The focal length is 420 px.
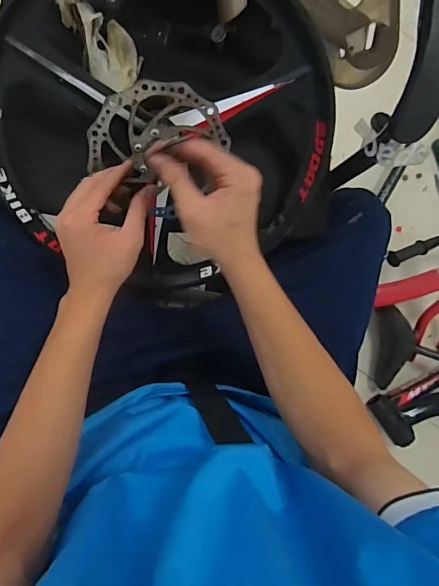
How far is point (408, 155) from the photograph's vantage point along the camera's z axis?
1.599ft

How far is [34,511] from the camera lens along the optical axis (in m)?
0.358

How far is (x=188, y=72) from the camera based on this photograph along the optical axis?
21.40 inches

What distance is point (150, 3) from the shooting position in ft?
1.745

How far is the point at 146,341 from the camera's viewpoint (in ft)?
1.885

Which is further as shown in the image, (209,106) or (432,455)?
(432,455)

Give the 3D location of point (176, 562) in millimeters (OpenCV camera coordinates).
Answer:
(-29, 169, 291)

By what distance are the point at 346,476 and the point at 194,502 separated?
0.143 meters

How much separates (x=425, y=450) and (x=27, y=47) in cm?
117.8

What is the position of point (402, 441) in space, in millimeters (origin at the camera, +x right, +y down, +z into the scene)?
(443, 353, 1130)

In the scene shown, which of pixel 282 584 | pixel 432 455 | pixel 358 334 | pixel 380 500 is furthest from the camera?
pixel 432 455

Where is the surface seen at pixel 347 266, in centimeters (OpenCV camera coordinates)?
(17.9, -4.3, 61.6)

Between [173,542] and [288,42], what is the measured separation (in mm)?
475

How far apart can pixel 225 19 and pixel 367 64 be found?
7.44 inches

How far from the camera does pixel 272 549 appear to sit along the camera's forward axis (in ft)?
0.990

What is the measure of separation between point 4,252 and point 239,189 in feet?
0.985

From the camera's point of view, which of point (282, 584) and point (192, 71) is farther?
point (192, 71)

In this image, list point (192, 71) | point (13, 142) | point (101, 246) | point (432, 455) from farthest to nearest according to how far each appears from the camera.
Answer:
point (432, 455)
point (192, 71)
point (13, 142)
point (101, 246)

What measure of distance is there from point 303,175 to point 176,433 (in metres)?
0.342

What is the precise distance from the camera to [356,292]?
620 millimetres

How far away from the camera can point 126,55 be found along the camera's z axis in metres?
0.515

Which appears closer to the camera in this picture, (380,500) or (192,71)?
(380,500)

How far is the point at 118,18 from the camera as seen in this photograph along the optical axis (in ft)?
1.630
